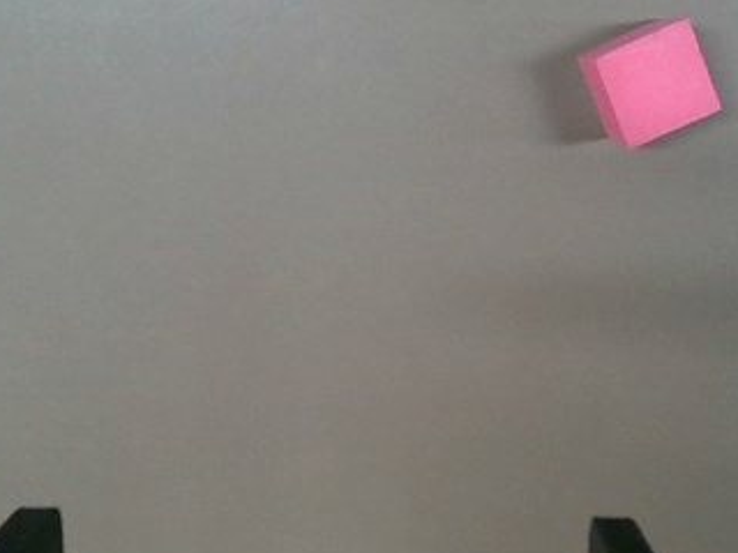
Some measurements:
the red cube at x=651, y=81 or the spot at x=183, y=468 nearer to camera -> The red cube at x=651, y=81.
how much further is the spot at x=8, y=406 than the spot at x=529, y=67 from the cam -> 90 mm.
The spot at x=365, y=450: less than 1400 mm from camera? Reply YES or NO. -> YES.
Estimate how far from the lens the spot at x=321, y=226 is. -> 620 mm.
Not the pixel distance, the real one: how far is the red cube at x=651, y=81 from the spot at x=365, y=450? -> 328 mm.
